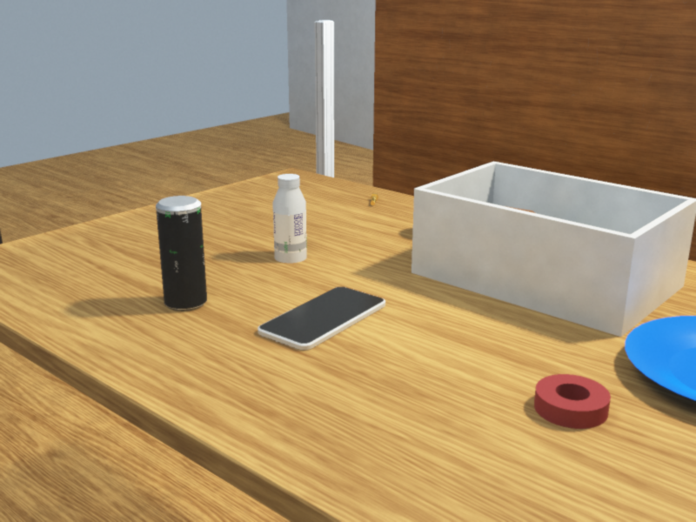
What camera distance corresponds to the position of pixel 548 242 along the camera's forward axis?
94.4cm

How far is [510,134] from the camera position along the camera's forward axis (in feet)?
5.248

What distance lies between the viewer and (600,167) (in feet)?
4.894

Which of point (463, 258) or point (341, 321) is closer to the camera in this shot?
point (341, 321)

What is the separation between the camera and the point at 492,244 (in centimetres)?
99.7

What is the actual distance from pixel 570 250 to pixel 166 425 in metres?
0.495

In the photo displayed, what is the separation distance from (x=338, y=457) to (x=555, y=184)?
0.600 metres

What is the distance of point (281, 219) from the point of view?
1111 millimetres

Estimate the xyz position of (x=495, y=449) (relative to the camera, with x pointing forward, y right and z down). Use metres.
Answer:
(0.705, 0.131, 0.167)

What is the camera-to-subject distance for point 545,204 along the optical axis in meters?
1.149

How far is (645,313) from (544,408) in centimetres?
28.4

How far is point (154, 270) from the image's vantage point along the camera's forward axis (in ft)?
3.626

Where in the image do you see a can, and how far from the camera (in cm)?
[182,252], 94.6 cm

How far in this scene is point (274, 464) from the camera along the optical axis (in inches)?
26.93

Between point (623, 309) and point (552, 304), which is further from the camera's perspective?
point (552, 304)

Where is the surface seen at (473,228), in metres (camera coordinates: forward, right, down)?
(1.010, 0.159, -0.041)

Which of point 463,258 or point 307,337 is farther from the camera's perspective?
point 463,258

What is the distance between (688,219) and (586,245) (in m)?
0.183
